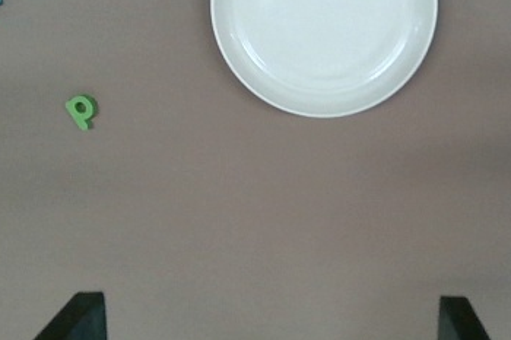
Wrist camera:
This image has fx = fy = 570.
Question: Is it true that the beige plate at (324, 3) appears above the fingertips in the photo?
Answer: yes

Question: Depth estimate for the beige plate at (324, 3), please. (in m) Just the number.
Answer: 0.514

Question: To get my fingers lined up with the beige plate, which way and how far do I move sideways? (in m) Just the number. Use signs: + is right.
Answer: +0.023

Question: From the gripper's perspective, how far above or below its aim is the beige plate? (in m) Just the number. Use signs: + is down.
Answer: -0.109

